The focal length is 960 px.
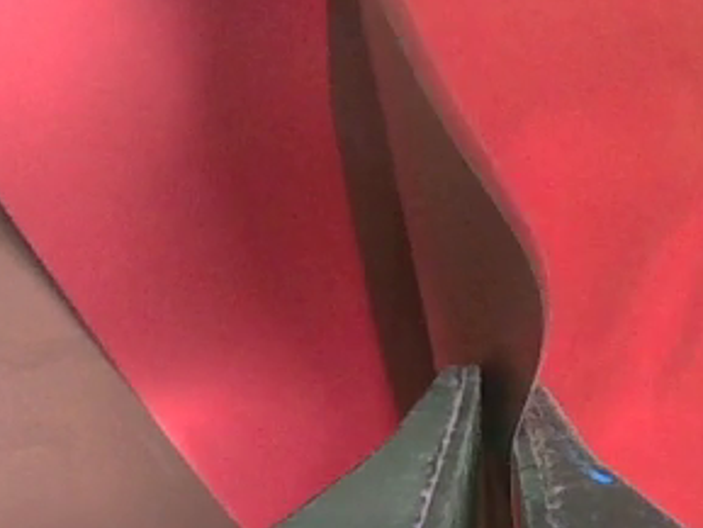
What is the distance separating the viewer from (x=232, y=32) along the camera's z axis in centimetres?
24.6

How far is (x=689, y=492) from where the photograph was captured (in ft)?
0.789

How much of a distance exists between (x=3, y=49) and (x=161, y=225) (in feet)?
0.184

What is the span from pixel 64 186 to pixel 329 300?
2.73 inches

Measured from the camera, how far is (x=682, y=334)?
23.5cm

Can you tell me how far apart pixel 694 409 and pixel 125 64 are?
0.550 ft

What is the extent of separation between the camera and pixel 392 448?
108 millimetres

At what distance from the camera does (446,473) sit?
0.103 meters

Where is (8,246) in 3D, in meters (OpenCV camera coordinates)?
(-0.083, -0.004, 0.250)

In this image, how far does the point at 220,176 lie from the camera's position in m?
0.244

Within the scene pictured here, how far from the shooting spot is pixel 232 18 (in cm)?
24.7

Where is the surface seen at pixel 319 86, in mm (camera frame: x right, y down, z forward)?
(-7, -45, 246)

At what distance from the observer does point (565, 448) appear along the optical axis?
0.106 meters

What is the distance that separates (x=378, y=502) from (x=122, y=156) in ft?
0.555

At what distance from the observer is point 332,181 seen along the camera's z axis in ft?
0.809

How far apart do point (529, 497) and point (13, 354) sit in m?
0.182

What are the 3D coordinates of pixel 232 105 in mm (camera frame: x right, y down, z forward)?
(-29, -39, 245)

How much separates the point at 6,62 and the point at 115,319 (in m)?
0.067
